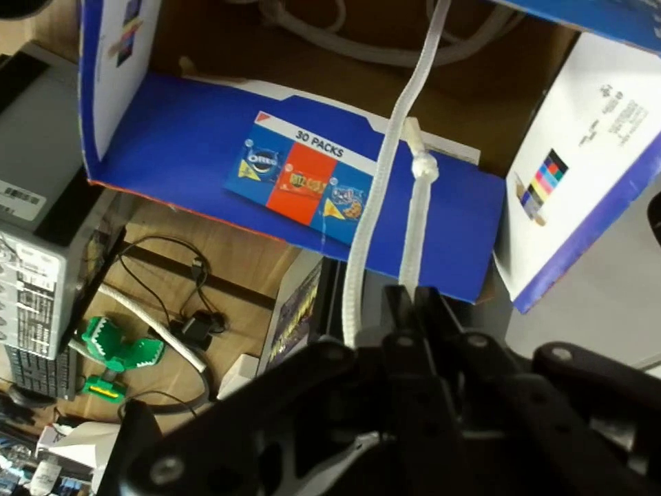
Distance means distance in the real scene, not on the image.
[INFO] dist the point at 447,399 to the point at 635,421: 4.4 cm.
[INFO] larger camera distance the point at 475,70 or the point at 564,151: The point at 475,70.
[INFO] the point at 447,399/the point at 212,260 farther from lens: The point at 212,260.
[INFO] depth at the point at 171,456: 8.6 cm.
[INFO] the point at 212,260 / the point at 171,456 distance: 65.2 cm.
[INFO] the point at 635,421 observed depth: 10.7 cm.
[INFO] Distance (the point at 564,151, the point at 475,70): 19.4 cm.
